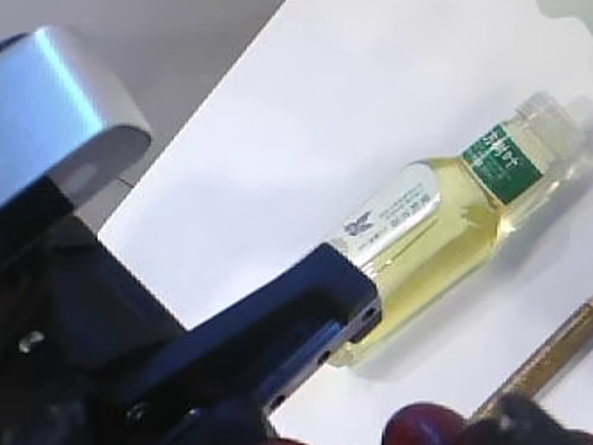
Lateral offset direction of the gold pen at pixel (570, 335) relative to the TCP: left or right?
right
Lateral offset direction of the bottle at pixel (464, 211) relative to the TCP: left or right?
right
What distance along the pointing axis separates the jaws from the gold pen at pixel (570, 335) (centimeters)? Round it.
29
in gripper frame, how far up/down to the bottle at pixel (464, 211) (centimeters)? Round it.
down 12
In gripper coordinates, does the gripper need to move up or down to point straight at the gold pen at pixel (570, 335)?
down
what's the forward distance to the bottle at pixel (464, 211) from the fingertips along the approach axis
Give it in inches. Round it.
14
